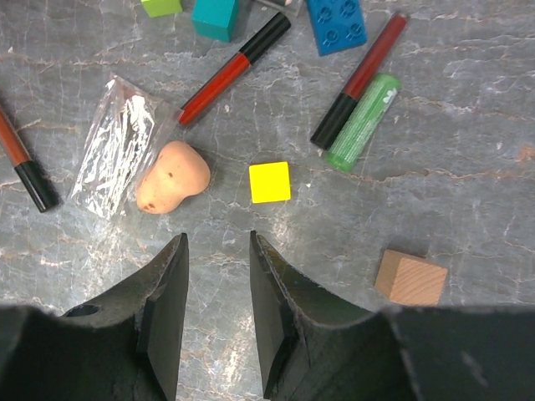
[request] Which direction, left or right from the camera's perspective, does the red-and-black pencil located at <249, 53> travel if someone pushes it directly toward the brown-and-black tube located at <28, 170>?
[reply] left
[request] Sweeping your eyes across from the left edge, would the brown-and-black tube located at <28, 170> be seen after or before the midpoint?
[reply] before
